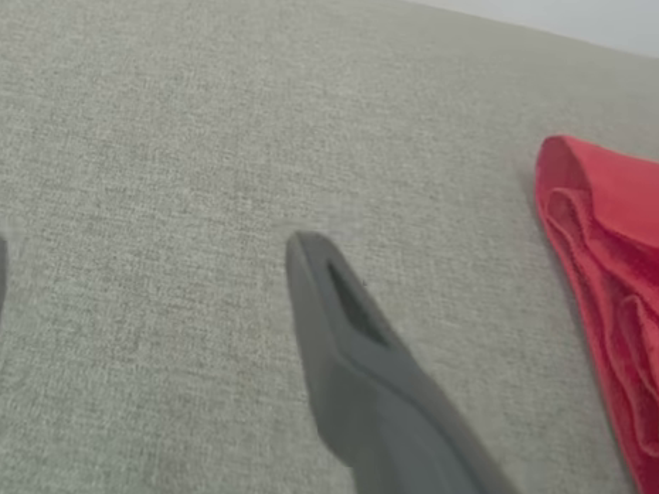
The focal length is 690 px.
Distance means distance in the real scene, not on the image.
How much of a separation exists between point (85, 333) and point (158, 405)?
0.093 feet

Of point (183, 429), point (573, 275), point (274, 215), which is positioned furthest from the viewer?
point (573, 275)

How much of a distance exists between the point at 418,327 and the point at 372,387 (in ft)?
0.45

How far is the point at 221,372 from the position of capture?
184mm

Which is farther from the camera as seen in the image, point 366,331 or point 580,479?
point 580,479

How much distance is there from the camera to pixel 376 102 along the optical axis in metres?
0.31

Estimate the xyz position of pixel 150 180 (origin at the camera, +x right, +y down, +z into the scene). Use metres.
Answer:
(-0.059, -0.022, 0.223)

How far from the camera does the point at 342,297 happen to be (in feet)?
0.32

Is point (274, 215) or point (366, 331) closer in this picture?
point (366, 331)

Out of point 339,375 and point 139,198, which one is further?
point 139,198

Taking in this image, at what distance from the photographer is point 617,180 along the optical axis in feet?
0.87

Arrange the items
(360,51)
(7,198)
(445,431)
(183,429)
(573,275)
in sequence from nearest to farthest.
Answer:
(445,431) < (183,429) < (7,198) < (573,275) < (360,51)

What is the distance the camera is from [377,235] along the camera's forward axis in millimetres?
240

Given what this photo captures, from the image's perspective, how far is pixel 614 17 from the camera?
0.68 meters

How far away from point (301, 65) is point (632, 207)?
142 millimetres

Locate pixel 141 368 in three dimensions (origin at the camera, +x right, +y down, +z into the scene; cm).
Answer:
(-4.9, 3.3, 17.6)

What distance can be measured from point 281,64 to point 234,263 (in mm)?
133

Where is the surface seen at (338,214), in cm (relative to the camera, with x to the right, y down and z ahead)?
(0.2, -1.1, 24.1)

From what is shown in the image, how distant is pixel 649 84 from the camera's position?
43.7 centimetres

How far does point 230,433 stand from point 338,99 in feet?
0.55

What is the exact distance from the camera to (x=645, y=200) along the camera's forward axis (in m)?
0.26

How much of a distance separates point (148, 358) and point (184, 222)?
0.05 m

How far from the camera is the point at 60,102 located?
0.782 feet
